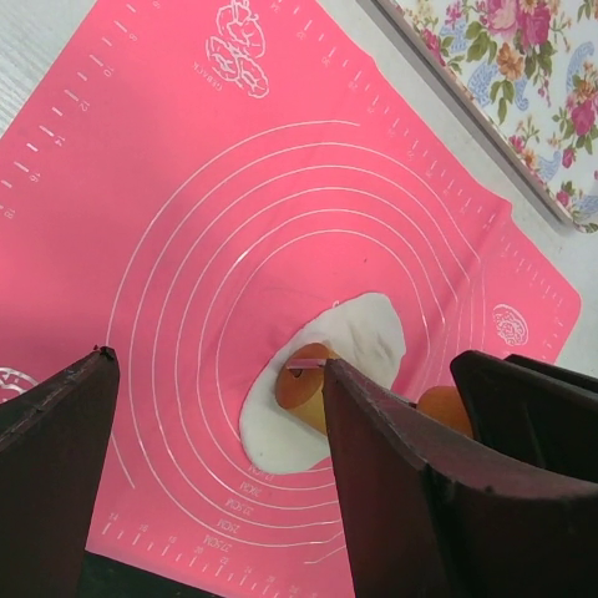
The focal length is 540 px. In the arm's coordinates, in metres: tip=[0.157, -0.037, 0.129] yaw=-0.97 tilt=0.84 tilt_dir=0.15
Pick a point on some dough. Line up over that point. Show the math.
Dough: pixel (358, 329)
Going straight down, the gripper lands at: (113, 304)
Offset right in the picture ≈ 0.147 m
Offset up in the picture ≈ -0.023 m
Picture right, in the arm's axes = (cos(yaw), sin(yaw)) = (cos(-0.97), sin(-0.97)) = (0.565, -0.825)
Picture up, in the arm's axes = (-sin(yaw), cos(yaw)) = (0.825, 0.565)
Move = offset right × picture right + offset up × picture up = 0.147 × (0.565, -0.825) + (-0.023) × (0.825, 0.565) = (0.064, -0.134) m
New position = tip + move = (0.157, -0.037) + (0.064, -0.134) = (0.221, -0.171) m
Length of the move = √(0.064² + (-0.134)²) = 0.148 m
Lined up before the move (within 0.02 m)? 0.148 ≥ 0.02, so no
